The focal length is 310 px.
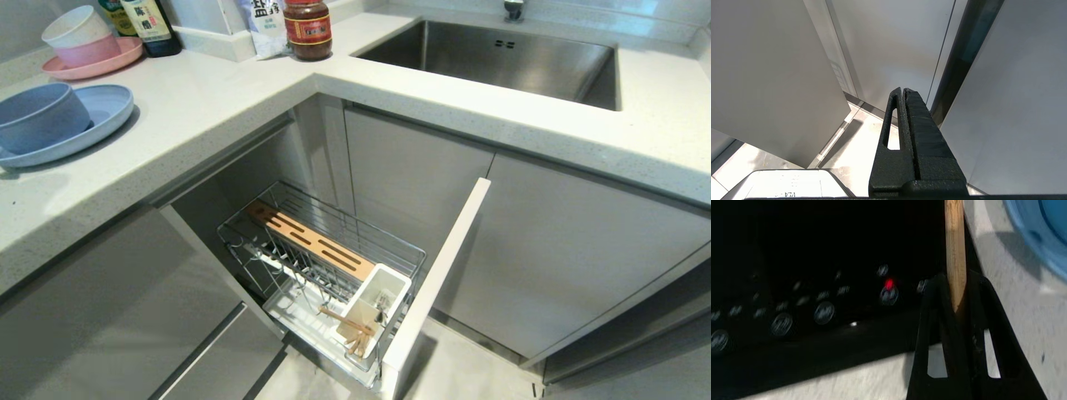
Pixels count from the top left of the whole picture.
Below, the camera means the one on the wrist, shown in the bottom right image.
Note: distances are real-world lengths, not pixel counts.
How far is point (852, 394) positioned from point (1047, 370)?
13.2cm

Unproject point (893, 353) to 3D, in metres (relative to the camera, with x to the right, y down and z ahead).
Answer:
(0.003, 0.036, 0.204)

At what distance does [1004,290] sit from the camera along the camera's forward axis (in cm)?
21.1

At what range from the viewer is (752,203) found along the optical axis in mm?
244

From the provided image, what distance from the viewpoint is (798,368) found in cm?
21.2

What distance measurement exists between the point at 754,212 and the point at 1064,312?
0.238 metres

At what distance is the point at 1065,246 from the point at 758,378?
0.752 ft

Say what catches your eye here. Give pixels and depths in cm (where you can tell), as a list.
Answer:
- black cooktop (774, 242)
- counter (1056, 369): 19.5 cm
- blue plate (1027, 237)

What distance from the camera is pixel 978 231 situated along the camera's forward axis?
221 millimetres

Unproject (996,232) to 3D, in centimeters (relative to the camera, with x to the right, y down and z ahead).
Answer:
(8.0, -5.1, 21.8)

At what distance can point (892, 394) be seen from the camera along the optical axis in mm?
200

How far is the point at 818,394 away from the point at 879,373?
0.137ft

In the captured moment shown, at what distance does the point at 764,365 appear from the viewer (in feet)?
0.706

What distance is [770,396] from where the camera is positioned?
21.3cm

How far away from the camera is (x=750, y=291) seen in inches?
9.02
